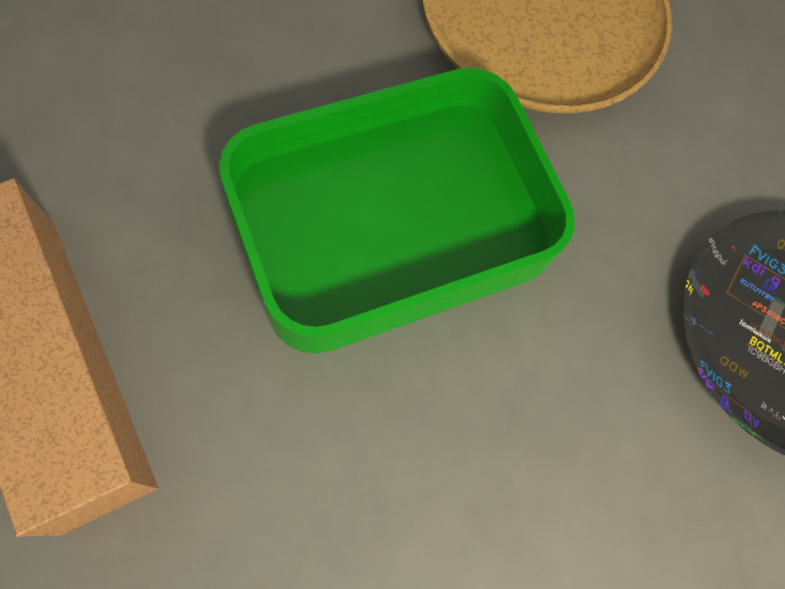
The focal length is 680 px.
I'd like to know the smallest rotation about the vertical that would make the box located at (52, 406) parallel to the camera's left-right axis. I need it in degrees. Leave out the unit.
63
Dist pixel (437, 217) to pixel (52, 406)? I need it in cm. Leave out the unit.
23.1
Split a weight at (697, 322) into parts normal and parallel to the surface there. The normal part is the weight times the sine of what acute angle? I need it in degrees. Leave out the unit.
57
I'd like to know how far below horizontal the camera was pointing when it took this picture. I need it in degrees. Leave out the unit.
70
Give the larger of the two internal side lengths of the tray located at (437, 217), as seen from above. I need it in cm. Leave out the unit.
17.1
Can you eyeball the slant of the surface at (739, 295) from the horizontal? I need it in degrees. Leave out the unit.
0
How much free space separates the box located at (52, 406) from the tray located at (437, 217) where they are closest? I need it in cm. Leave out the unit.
8.7
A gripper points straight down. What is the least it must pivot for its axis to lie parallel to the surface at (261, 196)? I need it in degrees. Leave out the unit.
90
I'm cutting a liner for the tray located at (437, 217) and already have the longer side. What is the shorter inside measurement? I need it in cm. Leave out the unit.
12.0
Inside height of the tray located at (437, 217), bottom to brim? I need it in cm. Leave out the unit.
3.2
